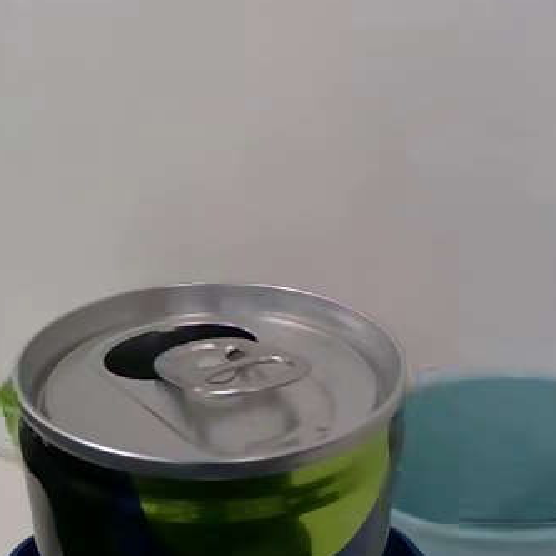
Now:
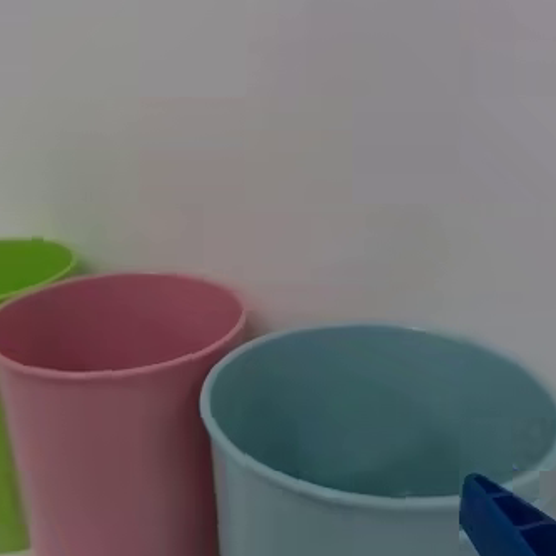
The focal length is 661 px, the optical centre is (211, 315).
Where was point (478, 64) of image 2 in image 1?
[528, 143]
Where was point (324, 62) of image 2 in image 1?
[386, 158]
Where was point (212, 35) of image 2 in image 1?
[281, 148]
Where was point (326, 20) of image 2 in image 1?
[383, 124]
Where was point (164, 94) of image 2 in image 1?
[241, 202]
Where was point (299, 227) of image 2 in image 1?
[383, 303]
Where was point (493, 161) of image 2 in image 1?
out of view
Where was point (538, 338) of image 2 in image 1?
out of view
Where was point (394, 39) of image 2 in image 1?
[448, 132]
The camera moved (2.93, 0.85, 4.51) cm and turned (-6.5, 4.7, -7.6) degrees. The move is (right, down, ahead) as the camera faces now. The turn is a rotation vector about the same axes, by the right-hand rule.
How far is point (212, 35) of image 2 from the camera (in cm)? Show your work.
Match in image 1: (281, 148)
Lens distortion: small
Without the rotation = (281, 148) rotated by (6.5, -4.7, 7.6) degrees = (255, 75)
Parallax in x = 255 - 212 = 43 px
Pixels from centre = 255 - 211 = 44 px
Depth = (focal length · move right - pixels from centre · move ahead) / parallax = (661 · 2.93 - 44 · 4.51) / 43 = (1936.73 - 198.44) / 43 = 1738.29 / 43 = 40.4 cm
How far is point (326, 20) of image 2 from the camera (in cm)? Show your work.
Match in image 1: (383, 124)
Lens distortion: small
Without the rotation = (383, 124) rotated by (6.5, -4.7, 7.6) degrees = (361, 66)
Parallax in y = 66 - 20 = 46 px
Pixels from centre = 66 - 315 = -249 px
Depth = (focal length · move down - pixels from centre · move ahead) / parallax = (661 · 0.85 - (-249) · 4.51) / 46 = (561.85 - (-1122.99)) / 46 = 1684.84 / 46 = 36.6 cm
